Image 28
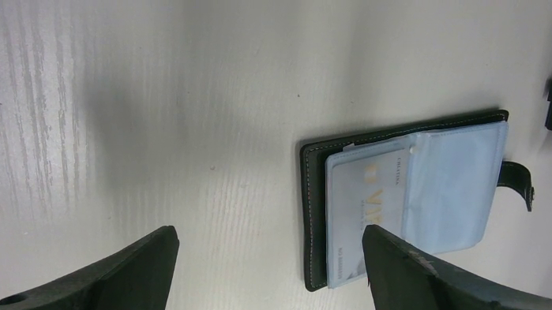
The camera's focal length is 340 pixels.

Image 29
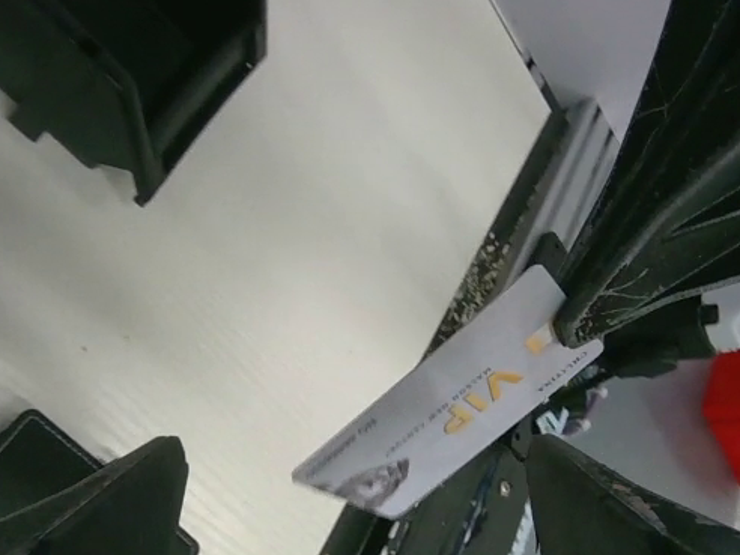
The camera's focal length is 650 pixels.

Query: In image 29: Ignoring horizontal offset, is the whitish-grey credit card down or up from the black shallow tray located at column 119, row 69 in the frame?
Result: down
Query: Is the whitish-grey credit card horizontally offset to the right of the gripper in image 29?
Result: yes
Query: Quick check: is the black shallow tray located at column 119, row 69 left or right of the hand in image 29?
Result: left
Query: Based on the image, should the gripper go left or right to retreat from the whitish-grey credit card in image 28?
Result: left
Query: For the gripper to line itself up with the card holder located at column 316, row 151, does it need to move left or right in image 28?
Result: right
